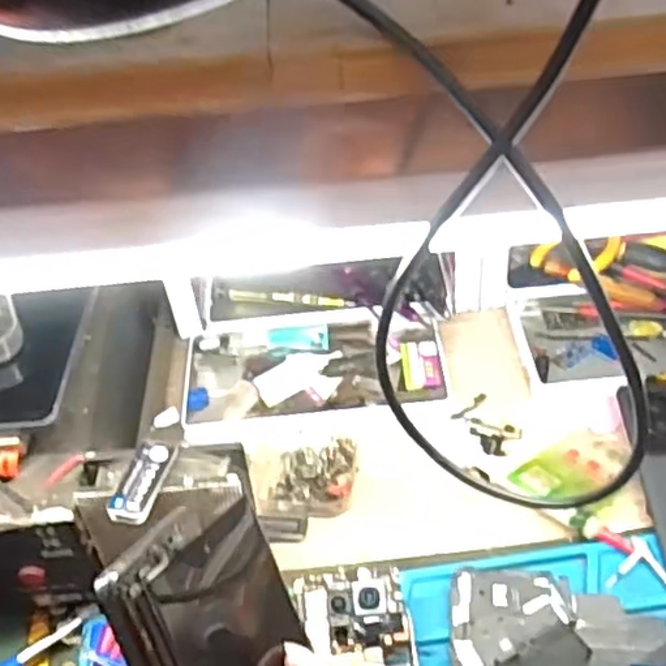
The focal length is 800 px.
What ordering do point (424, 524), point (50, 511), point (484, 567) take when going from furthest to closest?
1. point (424, 524)
2. point (484, 567)
3. point (50, 511)

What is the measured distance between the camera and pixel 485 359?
0.548m

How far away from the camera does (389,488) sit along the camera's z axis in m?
0.489

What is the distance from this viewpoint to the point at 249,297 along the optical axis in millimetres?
608

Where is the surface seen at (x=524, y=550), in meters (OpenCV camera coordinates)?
(0.107, 0.121, 0.442)

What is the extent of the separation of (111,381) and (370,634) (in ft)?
0.676

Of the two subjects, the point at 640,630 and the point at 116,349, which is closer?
the point at 640,630

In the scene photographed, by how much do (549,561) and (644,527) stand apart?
0.058 m

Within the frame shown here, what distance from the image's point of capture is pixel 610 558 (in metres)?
0.427

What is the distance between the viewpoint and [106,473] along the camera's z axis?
0.409 meters

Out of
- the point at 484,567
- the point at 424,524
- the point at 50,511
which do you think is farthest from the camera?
the point at 424,524

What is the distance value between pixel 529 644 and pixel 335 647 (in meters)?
0.096

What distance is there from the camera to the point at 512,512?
1.521 feet

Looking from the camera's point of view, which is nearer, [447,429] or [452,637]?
[452,637]

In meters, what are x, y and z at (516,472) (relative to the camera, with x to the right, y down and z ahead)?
(0.109, 0.083, 0.471)

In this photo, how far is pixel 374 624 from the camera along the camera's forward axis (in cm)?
39.7

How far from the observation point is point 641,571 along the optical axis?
16.55 inches

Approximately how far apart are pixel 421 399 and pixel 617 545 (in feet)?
0.517

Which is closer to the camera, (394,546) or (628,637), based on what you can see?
(628,637)

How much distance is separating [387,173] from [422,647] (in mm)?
247

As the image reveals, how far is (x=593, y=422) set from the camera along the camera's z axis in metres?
0.506

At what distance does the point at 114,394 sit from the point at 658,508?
12.59 inches

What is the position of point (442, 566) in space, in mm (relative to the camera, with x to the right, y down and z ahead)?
(60, 128, 435)
